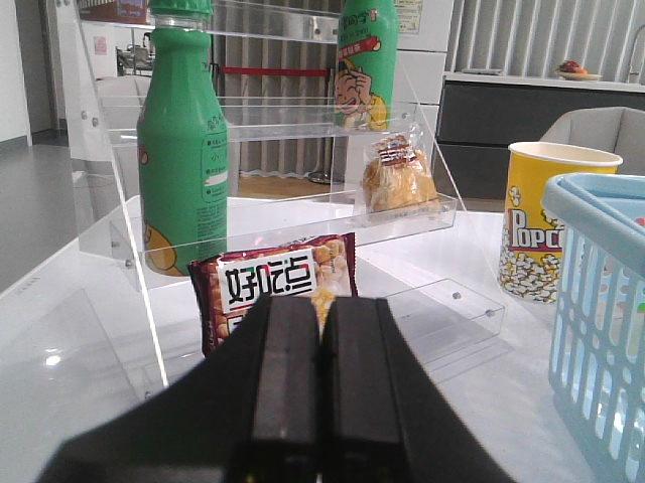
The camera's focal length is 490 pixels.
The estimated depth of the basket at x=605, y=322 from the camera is 33.2 centimetres.
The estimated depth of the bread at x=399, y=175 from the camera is 51.4 centimetres.
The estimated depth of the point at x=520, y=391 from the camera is 43.6 centimetres.
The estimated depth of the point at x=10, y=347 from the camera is 45.2 centimetres.
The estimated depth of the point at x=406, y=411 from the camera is 7.6 centimetres.
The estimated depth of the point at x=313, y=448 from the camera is 7.0 centimetres.
